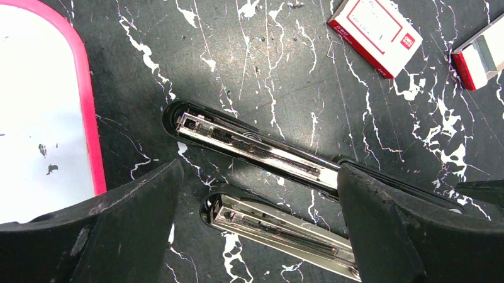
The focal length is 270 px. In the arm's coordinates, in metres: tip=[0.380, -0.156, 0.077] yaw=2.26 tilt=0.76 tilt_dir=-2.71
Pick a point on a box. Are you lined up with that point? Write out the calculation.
Box: pixel (371, 25)
Spot straight below the gripper: (244, 151)
Error right in the image ≈ 0.098 m
Error up in the image ≈ 0.090 m
Image right, in the arm's axes = (cos(yaw), sin(yaw)) = (cos(2.26), sin(2.26)) = (-0.636, 0.772)
Image up, in the arm's axes = (-sin(yaw), cos(yaw)) = (-0.772, -0.636)
Move = error right × image right + error up × image up = 0.098 × (-0.636, 0.772) + 0.090 × (-0.772, -0.636) = (-0.132, 0.018) m
Target = tip + move = (0.380, -0.156) + (-0.132, 0.018) = (0.248, -0.138) m
Length of the move = √((-0.132)² + 0.018²) = 0.133 m
Lined up (within 0.02 m)? 0.133 ≥ 0.02, so no
